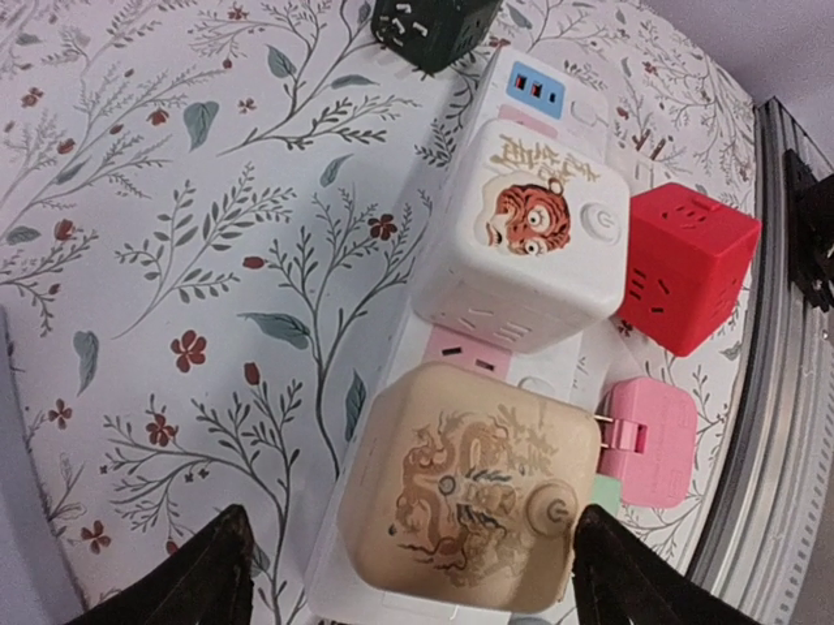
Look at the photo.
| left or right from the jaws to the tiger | right |
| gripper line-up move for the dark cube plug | right: 0.9 centimetres and up: 13.5 centimetres |
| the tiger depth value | 12.0 centimetres |
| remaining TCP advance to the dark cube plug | 20.3 centimetres |
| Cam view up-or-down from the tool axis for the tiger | up |
